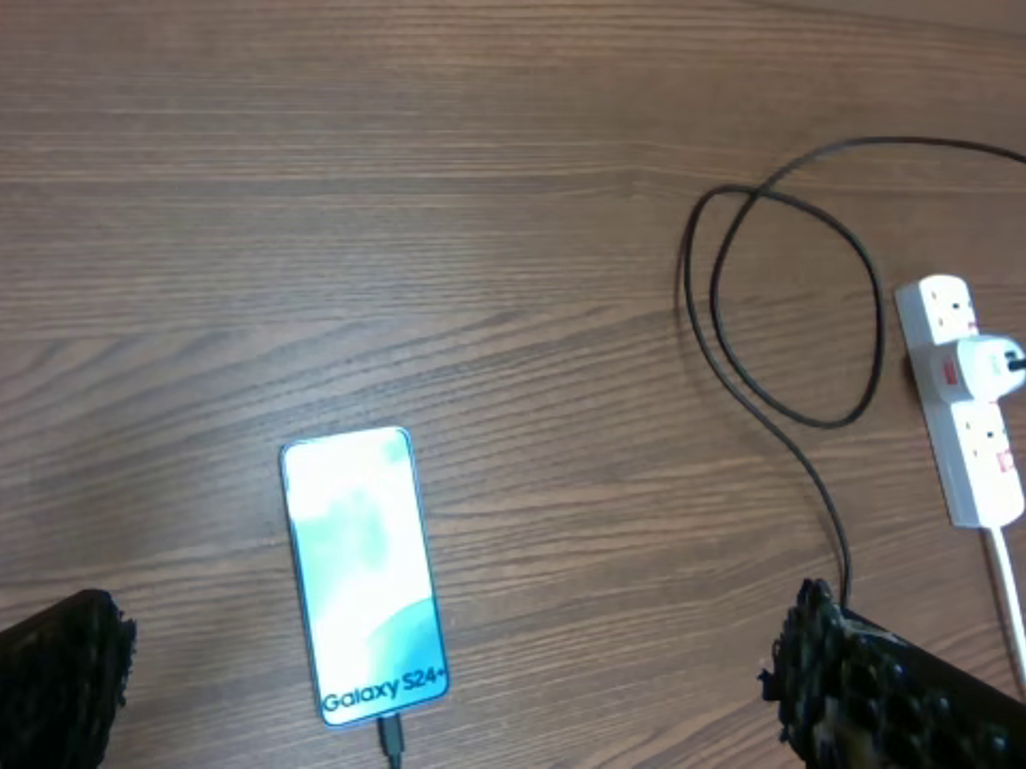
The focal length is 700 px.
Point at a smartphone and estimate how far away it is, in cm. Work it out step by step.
Position in the image: (368, 605)
Opposite edges: (342, 434), (387, 712)
Apparent span = √((387 − 342)² + (712 − 434)²) = 282 px
Real span ≈ 15.9 cm
Depth = focal length × real span / apparent span = 700 × 15.9 / 282 = 39.5 cm
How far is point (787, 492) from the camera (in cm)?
52.1
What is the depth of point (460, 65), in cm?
48.6
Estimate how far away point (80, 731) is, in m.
0.086
